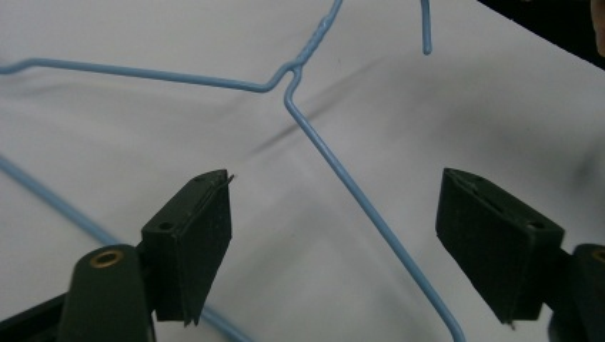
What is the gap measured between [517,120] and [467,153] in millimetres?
63

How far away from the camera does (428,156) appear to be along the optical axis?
0.627 feet

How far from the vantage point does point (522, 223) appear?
0.226ft

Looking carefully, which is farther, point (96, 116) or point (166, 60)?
point (166, 60)

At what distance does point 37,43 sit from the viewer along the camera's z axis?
0.190m

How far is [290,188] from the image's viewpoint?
0.533 feet

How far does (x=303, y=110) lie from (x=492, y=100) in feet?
0.492

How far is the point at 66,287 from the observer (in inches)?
4.78

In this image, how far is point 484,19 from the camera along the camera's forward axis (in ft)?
0.996

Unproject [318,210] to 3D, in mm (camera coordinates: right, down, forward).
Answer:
(9, 20, 158)

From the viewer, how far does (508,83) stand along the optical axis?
0.248m

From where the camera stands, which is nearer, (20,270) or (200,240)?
(200,240)

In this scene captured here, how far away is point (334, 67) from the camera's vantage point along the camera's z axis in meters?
0.223

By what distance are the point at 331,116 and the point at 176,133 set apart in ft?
0.306

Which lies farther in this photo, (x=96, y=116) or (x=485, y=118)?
(x=485, y=118)

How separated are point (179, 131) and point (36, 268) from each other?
0.284 feet

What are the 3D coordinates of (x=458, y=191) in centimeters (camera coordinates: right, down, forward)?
(4.5, 0.6, 8.8)

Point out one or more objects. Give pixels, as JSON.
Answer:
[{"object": "hanger", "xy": [343, 178]}]
